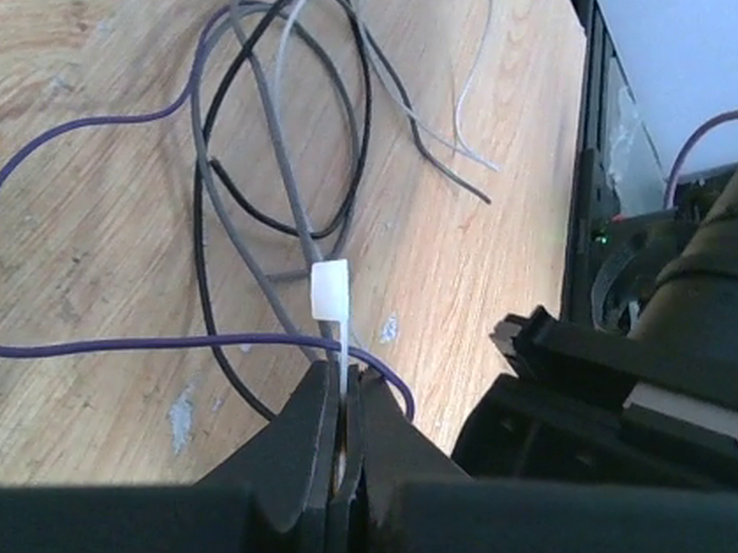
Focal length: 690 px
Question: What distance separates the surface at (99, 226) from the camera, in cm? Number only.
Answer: 18.1

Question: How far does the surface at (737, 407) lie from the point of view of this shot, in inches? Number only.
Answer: 6.2

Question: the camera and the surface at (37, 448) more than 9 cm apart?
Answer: yep

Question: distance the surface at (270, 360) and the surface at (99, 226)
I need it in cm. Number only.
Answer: 7.2

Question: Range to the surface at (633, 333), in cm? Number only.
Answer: 20.5

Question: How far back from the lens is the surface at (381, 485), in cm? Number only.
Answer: 8.0

